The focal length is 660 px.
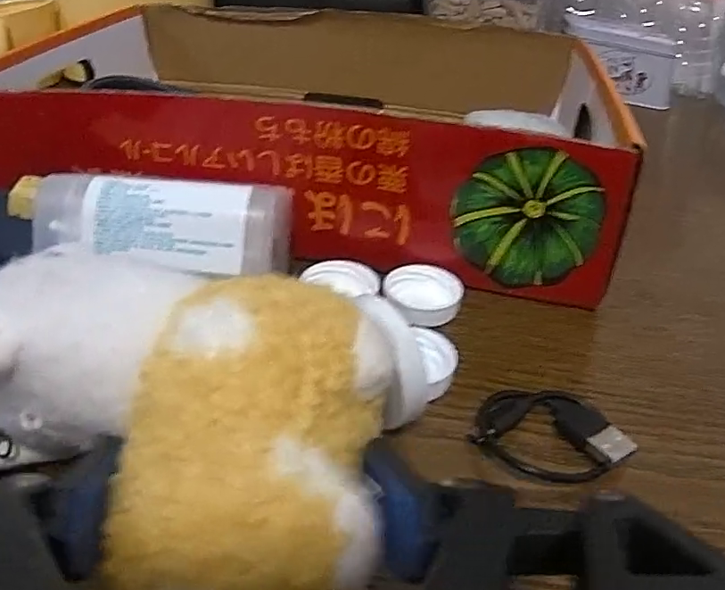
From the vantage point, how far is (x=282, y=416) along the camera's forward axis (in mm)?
119

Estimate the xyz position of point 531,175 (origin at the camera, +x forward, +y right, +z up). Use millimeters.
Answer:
(238, 63, 43)

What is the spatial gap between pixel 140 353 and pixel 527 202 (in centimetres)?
15.7

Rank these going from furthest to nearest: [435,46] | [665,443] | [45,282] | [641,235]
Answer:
[435,46]
[641,235]
[665,443]
[45,282]

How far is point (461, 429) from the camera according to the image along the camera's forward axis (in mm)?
205

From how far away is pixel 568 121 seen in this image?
393 mm

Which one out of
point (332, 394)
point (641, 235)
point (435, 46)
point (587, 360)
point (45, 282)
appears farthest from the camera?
point (435, 46)

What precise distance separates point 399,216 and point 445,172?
27 mm

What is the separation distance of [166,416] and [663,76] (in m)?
0.562

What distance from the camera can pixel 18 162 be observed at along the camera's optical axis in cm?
28.3

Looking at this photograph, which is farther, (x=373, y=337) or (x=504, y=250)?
(x=504, y=250)

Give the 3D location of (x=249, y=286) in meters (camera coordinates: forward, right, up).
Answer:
(0.143, -0.025, 0.002)

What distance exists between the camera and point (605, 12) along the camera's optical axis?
58.6 centimetres

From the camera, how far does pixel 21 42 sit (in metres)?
0.467

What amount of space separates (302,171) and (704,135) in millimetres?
413

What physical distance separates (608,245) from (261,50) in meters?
0.315

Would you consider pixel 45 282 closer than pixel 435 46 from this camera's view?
Yes

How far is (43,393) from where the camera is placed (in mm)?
144

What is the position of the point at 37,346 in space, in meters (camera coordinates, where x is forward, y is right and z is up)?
(0.144, -0.077, -0.013)

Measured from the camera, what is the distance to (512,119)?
0.297 meters

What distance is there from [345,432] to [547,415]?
11.0 cm

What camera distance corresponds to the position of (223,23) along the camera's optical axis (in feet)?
1.487

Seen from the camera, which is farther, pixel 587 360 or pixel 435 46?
pixel 435 46
